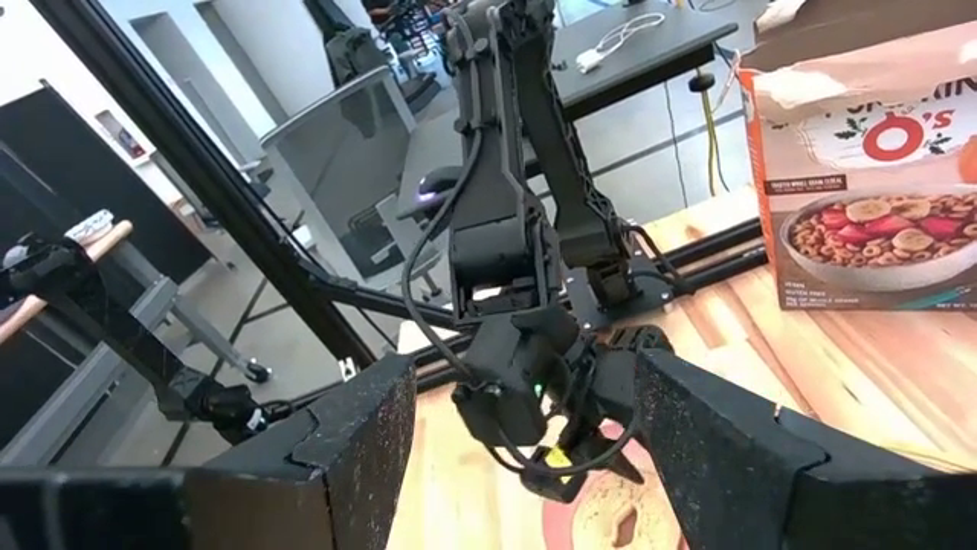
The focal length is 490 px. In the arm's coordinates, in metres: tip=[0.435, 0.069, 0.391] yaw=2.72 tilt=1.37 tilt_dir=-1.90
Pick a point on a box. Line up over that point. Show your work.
Box: at (860, 74)
Where the gripper would land: below the picture
Offset right in the picture ≈ 0.247 m
Offset up in the picture ≈ 0.306 m
Picture right, in the arm's axes = (cos(yaw), sin(yaw)) = (cos(2.72), sin(2.72)) = (-0.912, 0.409)
Picture up, in the arm's axes = (-sin(yaw), cos(yaw)) = (-0.409, -0.912)
Move = offset right * picture right + offset up * picture up = 0.247 * (-0.912, 0.409) + 0.306 * (-0.409, -0.912) = (-0.350, -0.178) m
Target = tip + move = (0.435, 0.069) + (-0.350, -0.178) = (0.085, -0.109) m
Length of the move = sqrt((-0.350)^2 + (-0.178)^2) = 0.393 m
Lined up to begin with (within 0.02 m)? 0.393 >= 0.02, so no
